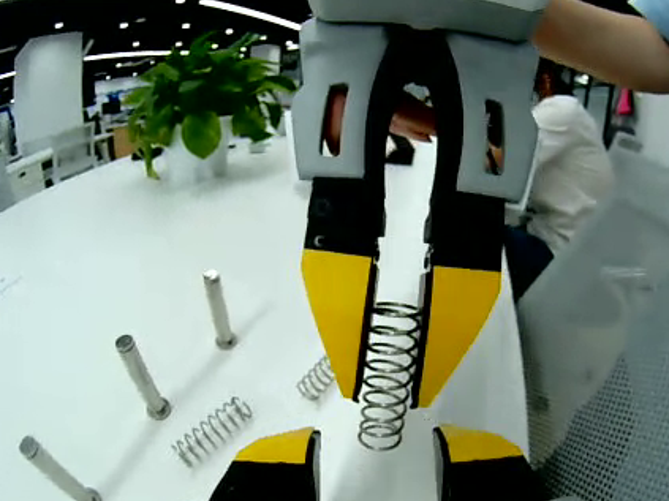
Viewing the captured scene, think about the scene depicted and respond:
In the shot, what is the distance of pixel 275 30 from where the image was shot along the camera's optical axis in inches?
200.51

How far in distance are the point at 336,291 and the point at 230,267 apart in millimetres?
263

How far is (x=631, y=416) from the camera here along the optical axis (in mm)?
124

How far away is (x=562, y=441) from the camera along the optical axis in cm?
15.9

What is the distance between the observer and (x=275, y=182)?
0.629 meters

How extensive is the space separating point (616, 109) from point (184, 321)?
115.61 inches

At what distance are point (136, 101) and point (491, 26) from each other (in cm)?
73.7

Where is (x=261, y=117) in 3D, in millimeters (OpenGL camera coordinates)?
(-149, 266, -628)

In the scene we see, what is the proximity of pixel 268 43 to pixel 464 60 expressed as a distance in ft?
21.387

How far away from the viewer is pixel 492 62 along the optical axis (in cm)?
9.1

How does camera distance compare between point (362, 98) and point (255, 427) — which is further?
point (255, 427)

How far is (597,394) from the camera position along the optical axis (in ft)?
0.519

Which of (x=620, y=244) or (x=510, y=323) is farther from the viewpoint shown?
(x=510, y=323)

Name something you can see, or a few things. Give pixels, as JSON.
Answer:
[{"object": "spring", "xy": [391, 369]}]

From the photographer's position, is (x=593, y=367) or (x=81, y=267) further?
(x=81, y=267)

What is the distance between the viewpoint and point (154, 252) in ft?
1.213

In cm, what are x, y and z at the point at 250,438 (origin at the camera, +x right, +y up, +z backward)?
(-5.0, -10.5, -16.6)

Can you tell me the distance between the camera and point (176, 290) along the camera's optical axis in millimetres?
299
